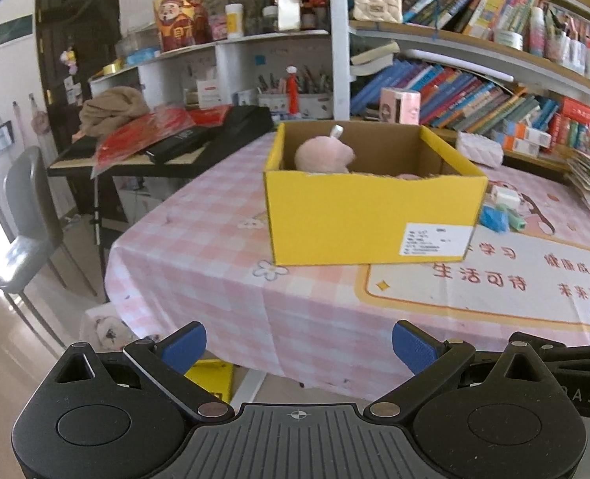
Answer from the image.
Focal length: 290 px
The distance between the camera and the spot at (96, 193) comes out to 1.12 m.
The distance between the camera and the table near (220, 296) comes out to 0.35 m.
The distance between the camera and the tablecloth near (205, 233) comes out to 0.40 m.
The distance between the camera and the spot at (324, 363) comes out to 0.35 m.
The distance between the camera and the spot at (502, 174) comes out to 0.58 m.
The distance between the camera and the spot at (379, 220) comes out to 0.30 m.
